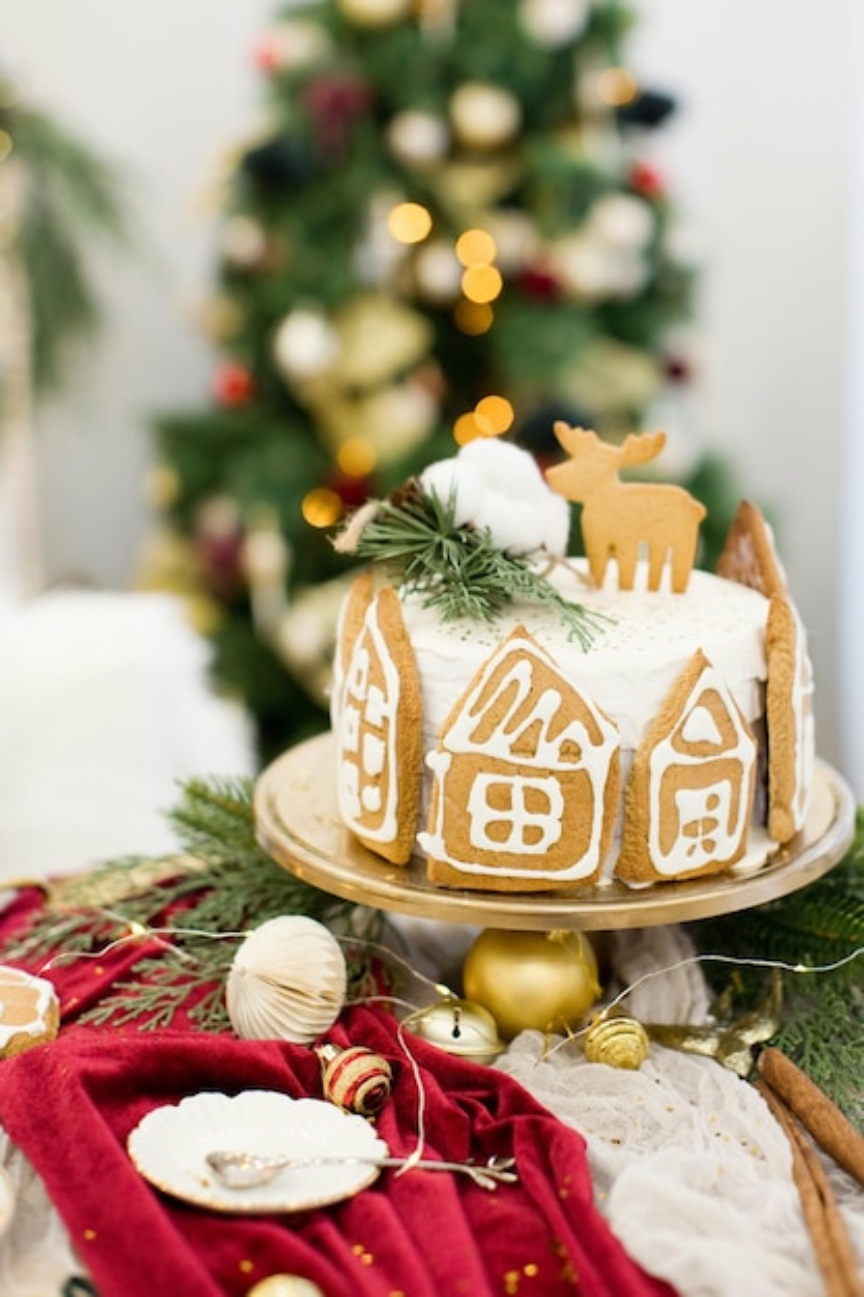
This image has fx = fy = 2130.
In the real scene, the gold cake stand at pixel (587, 908) and the silver spoon at pixel (272, 1167) are separated by 18.8cm, point to point.
Along the camera's viewing axis, the pine sprig on cake at pixel (456, 562) is 104.2cm out.
distance from the pine sprig on cake at pixel (456, 562) to the gingerbread house cookie at pixel (380, 732) is roughly 9.1cm
The gold cake stand at pixel (587, 908) appears at a camera distance of 98.5cm.
The layered christmas cake at pixel (568, 676) is at a depth of 99.3cm.
The gingerbread house cookie at pixel (380, 732) appears at a camera distance of 102.9cm.
